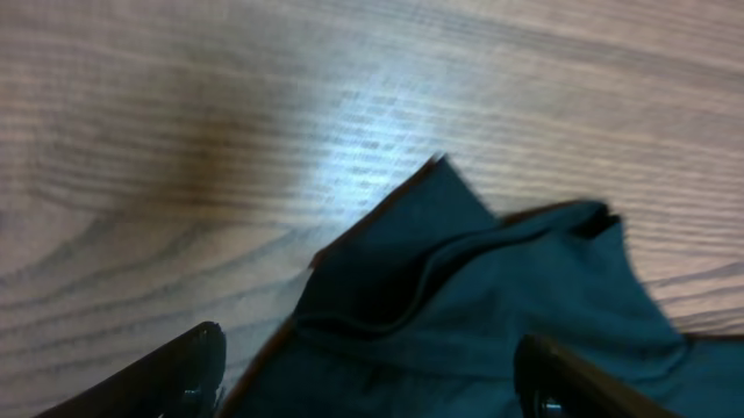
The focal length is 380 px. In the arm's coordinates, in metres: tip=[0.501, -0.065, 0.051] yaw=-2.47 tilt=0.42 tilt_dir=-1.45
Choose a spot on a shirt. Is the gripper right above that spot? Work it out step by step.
Shirt: pixel (465, 292)
Going straight down, the gripper lands at: (338, 281)
Offset right in the image ~ 0.053 m
Offset up in the image ~ -0.007 m
Image right, in the arm's axes = (cos(yaw), sin(yaw)) = (cos(-2.47), sin(-2.47)) = (-0.783, -0.622)
Image up, in the arm's axes = (-sin(yaw), cos(yaw)) = (0.622, -0.783)
Move = offset right * image right + offset up * image up = 0.053 * (-0.783, -0.622) + (-0.007) * (0.622, -0.783) = (-0.046, -0.027) m
New position = tip + move = (0.501, -0.065) + (-0.046, -0.027) = (0.455, -0.092) m
Distance to move = sqrt((-0.046)**2 + (-0.027)**2) = 0.053 m
Lined up (within 0.02 m)? 0.053 >= 0.02, so no
